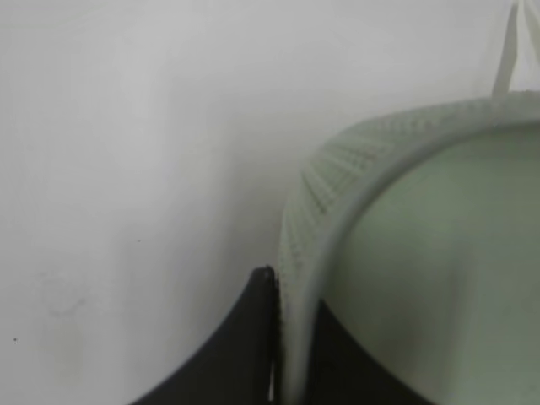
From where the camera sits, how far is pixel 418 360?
18.2 cm

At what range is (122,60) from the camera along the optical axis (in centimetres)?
18.4

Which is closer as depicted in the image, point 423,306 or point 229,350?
point 229,350

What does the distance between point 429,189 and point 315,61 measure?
0.076m

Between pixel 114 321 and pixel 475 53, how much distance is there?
215 millimetres

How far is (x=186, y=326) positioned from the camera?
8.19 inches

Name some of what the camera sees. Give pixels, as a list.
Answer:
- perforated wall (337, 190)

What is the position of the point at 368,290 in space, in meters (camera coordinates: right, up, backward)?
(0.041, -0.042, -0.176)

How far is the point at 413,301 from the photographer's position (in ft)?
0.590

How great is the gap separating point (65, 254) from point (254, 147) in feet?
0.337

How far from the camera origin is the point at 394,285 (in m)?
0.178

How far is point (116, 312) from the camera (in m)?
0.204

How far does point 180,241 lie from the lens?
20.0 centimetres

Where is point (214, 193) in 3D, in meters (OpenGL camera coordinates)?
(-0.028, -0.001, -0.197)

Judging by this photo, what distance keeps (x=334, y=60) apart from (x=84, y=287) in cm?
16.0

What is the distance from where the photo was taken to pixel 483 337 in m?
0.186

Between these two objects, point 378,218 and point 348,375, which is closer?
point 348,375

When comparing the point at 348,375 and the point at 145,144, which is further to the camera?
the point at 145,144
